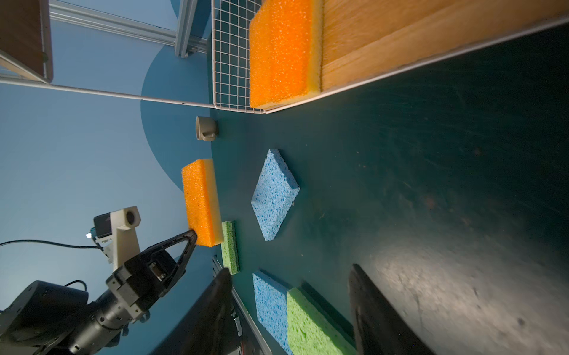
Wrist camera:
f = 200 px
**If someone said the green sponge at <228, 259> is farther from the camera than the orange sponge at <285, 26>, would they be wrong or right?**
Right.

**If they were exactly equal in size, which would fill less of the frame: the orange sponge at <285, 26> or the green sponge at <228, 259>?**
The green sponge.

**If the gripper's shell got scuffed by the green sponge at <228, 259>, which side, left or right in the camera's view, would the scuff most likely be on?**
Left.

